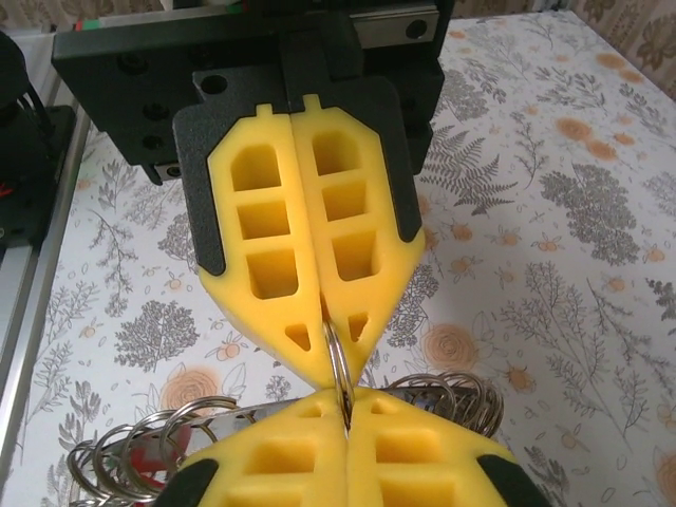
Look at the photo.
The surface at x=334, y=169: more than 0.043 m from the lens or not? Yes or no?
Yes
